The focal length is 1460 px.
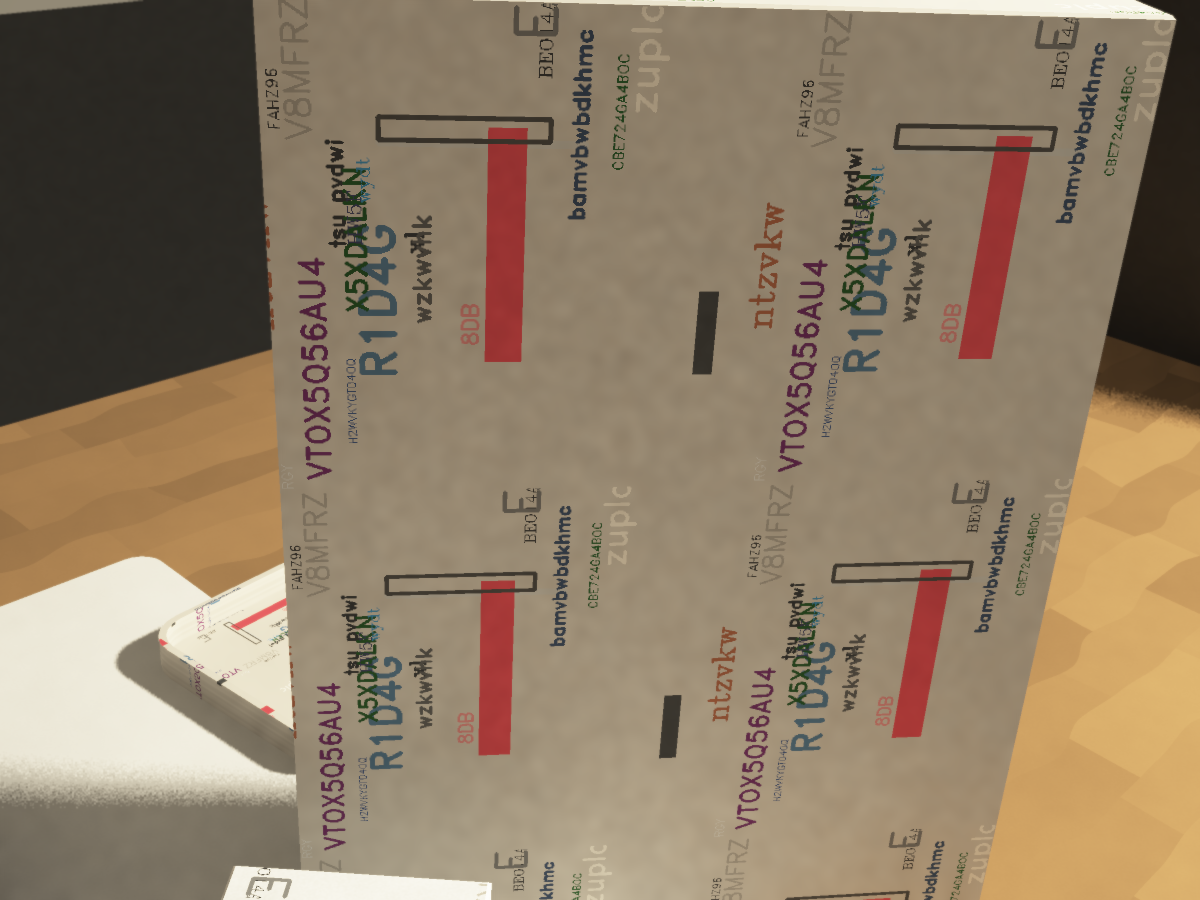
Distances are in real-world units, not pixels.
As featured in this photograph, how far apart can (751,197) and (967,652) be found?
147 mm

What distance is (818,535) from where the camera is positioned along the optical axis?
376mm

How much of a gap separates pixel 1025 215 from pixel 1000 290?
0.062ft

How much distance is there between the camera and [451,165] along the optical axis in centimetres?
32.0

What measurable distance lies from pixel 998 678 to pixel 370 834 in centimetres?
17.9

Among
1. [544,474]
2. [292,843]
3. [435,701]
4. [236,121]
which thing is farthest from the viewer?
[236,121]

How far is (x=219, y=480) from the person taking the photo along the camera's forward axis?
67.9 centimetres

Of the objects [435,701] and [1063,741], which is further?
[1063,741]

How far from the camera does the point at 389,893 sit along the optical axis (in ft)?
1.14

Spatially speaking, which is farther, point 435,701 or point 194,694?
point 194,694

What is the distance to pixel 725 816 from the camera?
16.36 inches

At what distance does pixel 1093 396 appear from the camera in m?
0.81

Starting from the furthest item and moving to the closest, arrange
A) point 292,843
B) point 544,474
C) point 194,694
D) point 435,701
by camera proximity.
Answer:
point 194,694, point 292,843, point 435,701, point 544,474

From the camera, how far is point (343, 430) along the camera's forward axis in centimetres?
34.5

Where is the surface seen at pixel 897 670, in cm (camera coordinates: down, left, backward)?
(6.0, -8.1, -40.0)

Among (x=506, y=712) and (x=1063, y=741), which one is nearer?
(x=506, y=712)

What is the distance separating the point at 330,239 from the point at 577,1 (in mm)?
75

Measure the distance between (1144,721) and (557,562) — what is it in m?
0.29

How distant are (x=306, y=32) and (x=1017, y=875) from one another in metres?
0.34

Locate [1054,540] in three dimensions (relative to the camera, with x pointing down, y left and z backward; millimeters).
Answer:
(24, -120, -386)

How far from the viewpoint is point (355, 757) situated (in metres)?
0.39

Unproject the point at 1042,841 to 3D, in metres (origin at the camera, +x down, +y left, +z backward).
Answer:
(0.130, -0.147, -0.487)

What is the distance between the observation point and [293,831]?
470 millimetres
